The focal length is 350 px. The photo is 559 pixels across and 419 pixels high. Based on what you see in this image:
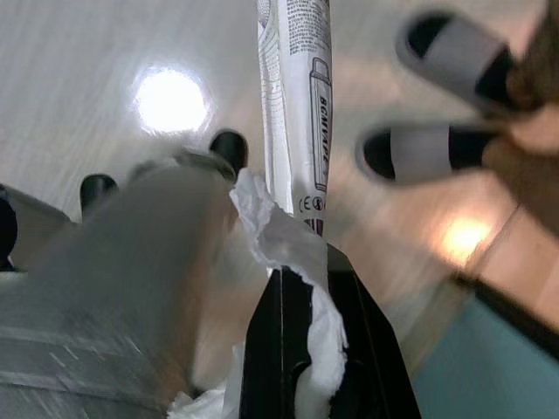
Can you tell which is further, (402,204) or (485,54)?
(402,204)

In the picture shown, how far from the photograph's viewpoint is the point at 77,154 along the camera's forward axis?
2.036 feet

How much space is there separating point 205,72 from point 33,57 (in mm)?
299

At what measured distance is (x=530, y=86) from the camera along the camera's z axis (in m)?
0.440

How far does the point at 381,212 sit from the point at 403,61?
251 millimetres

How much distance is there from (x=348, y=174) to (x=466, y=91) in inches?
8.59

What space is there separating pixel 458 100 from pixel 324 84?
0.539 m

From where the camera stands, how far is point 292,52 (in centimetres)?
12.8

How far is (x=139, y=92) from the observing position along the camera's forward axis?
600mm

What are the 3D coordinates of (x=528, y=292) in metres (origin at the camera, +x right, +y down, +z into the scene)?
(0.453, 0.159, 0.641)

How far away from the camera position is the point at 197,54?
23.19 inches

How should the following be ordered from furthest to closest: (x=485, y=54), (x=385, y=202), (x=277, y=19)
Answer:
(x=385, y=202) > (x=485, y=54) > (x=277, y=19)

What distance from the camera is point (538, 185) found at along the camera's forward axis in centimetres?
39.8

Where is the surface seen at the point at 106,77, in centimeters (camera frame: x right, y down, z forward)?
(-29.5, -21.8, 59.8)

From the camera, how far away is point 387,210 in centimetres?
62.3

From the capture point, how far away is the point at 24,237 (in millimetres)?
340

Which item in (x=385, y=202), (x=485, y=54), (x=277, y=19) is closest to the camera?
(x=277, y=19)

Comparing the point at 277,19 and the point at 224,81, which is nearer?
the point at 277,19

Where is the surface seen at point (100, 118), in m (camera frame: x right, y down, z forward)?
(-0.310, -0.150, 0.608)

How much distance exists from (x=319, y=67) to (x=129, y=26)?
58.8 centimetres

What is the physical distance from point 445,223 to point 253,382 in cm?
64.1

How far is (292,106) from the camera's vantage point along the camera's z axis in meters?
0.124
